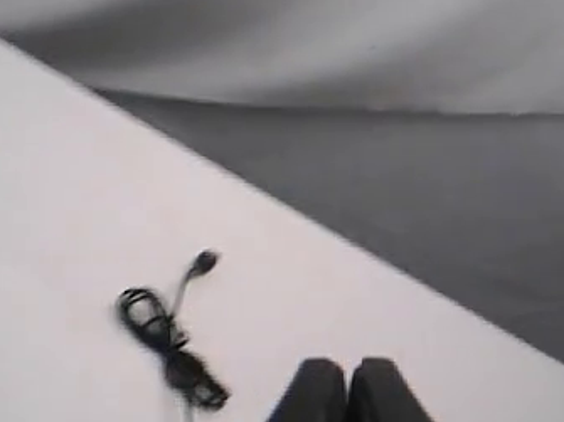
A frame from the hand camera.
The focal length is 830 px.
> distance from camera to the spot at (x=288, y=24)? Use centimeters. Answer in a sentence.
The distance between the lens and the spot at (x=288, y=24) is 102.1 centimeters.
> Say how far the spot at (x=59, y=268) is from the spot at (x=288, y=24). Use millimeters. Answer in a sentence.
A string stretched from the spot at (x=59, y=268) to the spot at (x=288, y=24) would measure 519 millimeters.
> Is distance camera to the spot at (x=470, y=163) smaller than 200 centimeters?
yes
